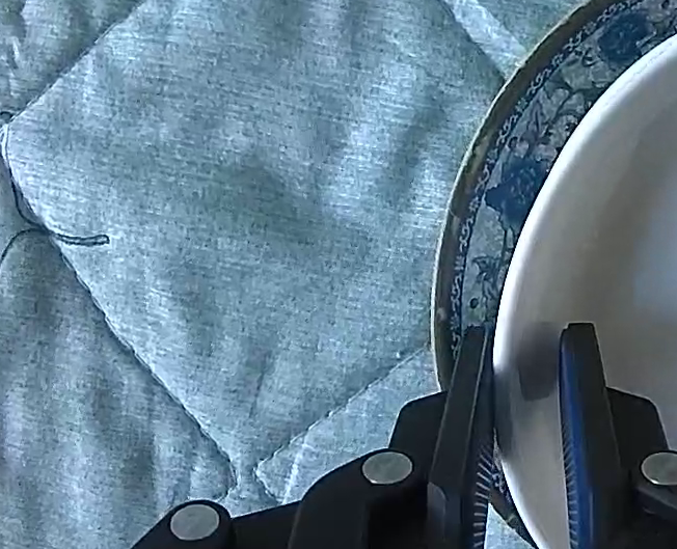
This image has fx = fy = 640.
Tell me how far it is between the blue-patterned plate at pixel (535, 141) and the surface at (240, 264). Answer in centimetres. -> 7.0 cm.
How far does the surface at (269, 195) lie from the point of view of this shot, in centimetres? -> 14.1 cm.
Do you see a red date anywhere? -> No.
